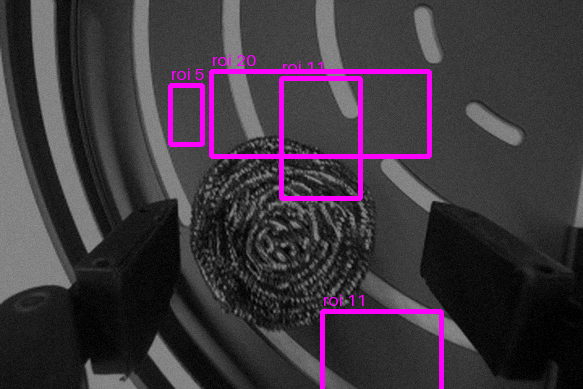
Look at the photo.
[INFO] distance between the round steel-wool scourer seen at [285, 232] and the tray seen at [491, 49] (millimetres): 117
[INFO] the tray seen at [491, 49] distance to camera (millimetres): 143
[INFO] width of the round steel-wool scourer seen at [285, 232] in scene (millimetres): 57
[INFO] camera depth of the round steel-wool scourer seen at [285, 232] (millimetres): 106
